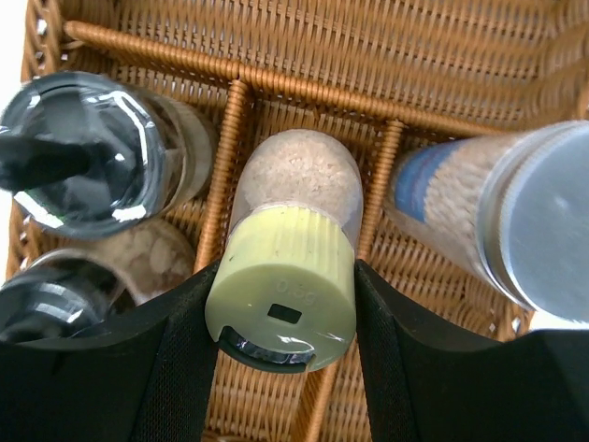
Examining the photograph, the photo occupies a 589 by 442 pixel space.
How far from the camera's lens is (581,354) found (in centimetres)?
3.2

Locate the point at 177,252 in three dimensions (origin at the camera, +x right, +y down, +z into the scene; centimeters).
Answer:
(-7.3, 2.0, 23.1)

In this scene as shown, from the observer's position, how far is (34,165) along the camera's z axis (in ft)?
0.346

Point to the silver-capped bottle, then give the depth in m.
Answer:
(521, 221), 0.097 m

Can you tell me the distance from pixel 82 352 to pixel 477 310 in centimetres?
23.9

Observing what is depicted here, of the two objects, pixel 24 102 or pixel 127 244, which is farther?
pixel 127 244

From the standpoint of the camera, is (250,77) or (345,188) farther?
(250,77)

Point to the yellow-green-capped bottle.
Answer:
(282, 278)

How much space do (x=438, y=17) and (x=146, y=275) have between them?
0.745 ft

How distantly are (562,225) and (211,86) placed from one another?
0.203 metres

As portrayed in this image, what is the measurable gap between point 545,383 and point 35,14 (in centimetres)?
23.7

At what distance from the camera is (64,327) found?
0.459ft

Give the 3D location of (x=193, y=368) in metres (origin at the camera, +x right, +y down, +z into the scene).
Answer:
(-0.028, 0.042, 0.104)

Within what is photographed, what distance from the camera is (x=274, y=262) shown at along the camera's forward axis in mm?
103

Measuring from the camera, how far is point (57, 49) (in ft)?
0.601

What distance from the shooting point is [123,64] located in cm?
22.6

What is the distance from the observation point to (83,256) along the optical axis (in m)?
0.166

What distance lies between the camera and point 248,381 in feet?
0.904

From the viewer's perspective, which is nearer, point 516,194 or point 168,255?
point 516,194
